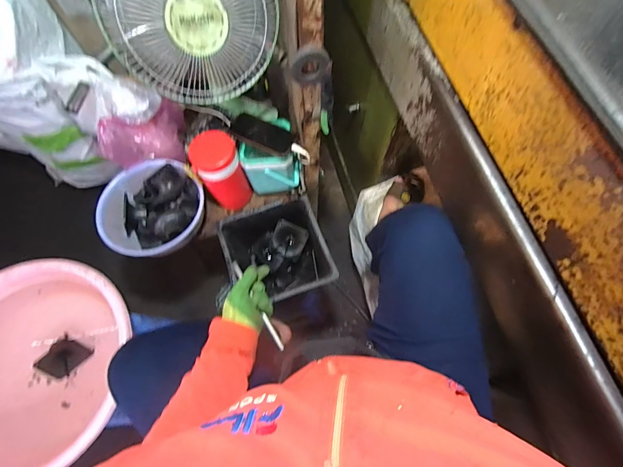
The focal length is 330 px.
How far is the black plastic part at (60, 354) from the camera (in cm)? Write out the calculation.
Edge pixels: (33, 365), (94, 351)
True span ~ 14.3 cm
Span in the image = sqrt((94 - 33)**2 + (365 - 351)**2) = 63 px
Depth = focal length * true span / span in the image = 330 * 14.3 / 63 = 74.9 cm
